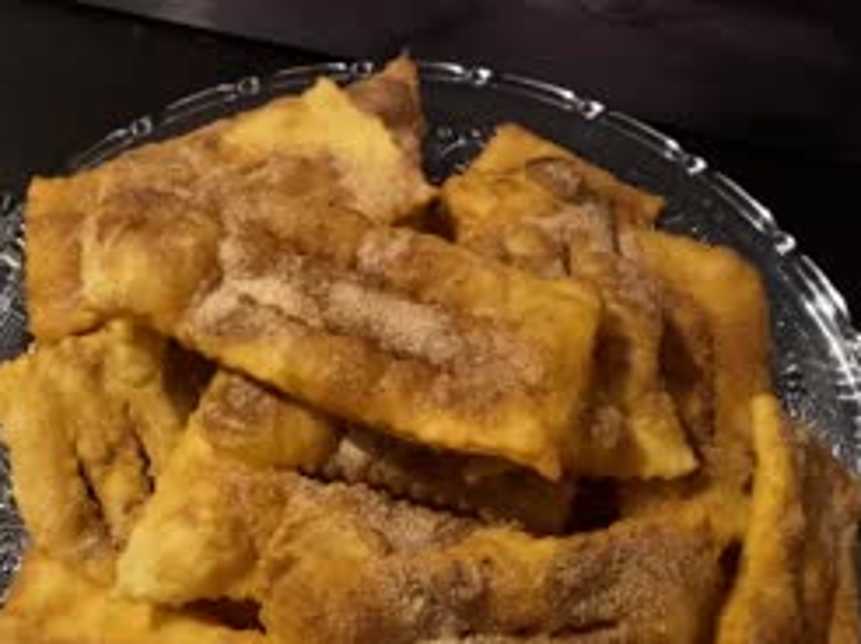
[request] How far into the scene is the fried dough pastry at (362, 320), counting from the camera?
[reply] 28.7 in
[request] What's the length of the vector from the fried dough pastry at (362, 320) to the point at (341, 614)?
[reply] 3.1 in
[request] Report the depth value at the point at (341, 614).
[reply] 27.7 in
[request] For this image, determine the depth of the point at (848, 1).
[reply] 33.2 in
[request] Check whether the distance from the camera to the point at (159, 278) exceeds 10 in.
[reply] yes
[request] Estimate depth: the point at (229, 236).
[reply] 29.3 in
